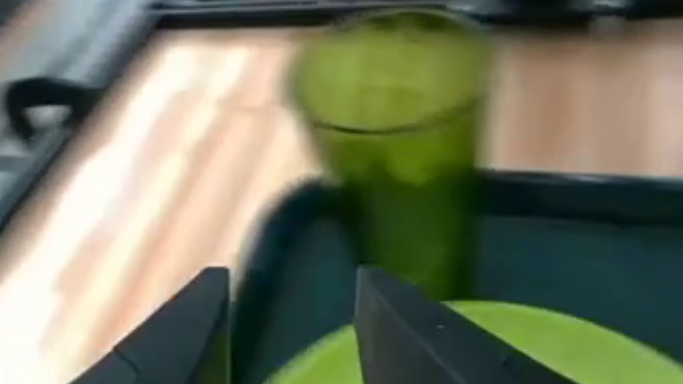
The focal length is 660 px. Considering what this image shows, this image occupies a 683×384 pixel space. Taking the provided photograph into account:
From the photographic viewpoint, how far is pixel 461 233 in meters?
0.33

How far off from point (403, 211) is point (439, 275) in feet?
0.19

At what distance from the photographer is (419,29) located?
307mm

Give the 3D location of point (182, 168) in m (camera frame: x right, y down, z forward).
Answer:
(-0.126, -0.018, 0.505)

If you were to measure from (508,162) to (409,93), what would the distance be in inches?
6.10

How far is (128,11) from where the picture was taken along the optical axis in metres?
2.47

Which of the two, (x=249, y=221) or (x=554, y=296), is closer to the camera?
(x=554, y=296)

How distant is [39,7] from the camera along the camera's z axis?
8.722 feet

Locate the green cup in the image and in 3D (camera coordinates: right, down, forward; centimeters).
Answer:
[388, 142], at (1.8, -2.0, 26.9)

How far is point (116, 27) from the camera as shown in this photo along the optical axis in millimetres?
2409

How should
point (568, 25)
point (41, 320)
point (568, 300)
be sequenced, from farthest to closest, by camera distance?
point (568, 25) > point (41, 320) > point (568, 300)

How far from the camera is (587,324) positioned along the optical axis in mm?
330

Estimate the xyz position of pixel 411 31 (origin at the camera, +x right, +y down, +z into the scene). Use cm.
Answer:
(3.1, -7.4, 30.9)

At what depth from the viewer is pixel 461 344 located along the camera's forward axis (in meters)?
0.08

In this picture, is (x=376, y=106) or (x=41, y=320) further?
(x=41, y=320)

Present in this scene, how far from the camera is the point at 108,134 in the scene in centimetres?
55.0

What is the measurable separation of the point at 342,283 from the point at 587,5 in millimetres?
300

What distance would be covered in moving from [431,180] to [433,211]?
0.065ft
